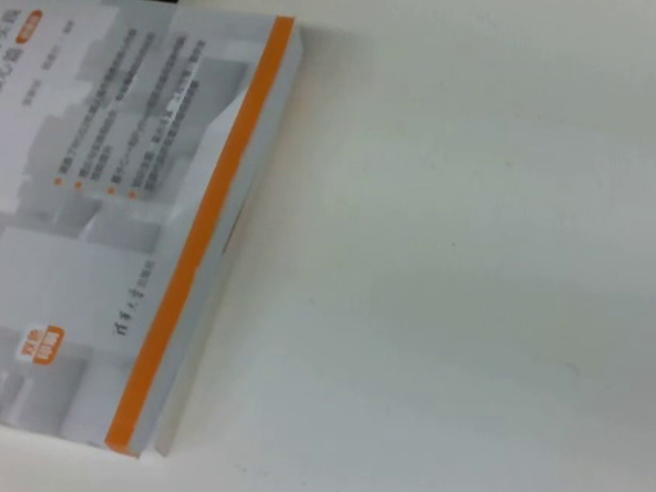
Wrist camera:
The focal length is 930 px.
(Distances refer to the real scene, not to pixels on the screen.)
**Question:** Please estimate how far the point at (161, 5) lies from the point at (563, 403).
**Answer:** Somewhere around 23.2 cm.

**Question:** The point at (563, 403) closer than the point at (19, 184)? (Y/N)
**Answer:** Y.

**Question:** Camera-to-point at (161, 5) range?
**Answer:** 40.2 cm.

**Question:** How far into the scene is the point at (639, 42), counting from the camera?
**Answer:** It's roughly 39.5 cm from the lens.

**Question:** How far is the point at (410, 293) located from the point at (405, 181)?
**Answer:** About 5.1 cm apart.

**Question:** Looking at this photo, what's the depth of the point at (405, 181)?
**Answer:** Estimated at 37.4 cm.

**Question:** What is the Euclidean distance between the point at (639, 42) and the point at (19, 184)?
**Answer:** I get 25.7 cm.

